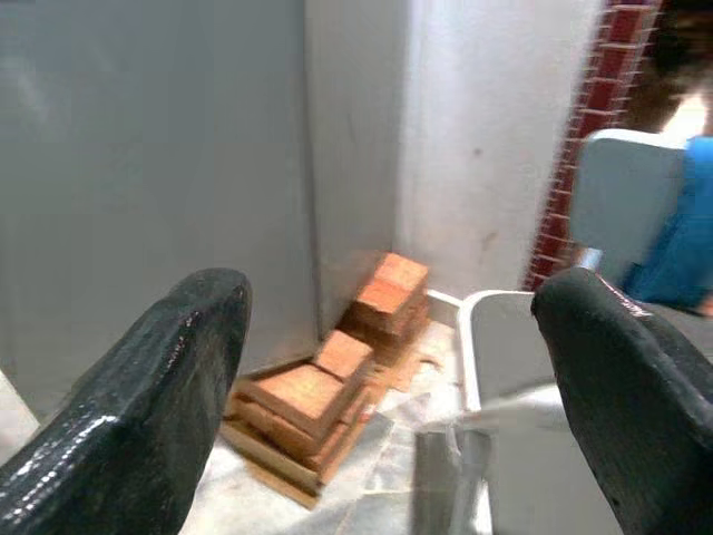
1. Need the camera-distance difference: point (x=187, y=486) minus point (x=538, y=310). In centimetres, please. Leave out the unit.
-3.0
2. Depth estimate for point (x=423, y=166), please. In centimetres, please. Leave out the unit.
100.1
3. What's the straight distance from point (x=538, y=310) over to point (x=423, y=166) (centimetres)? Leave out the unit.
93.5
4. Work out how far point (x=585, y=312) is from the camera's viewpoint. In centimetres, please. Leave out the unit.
8.3
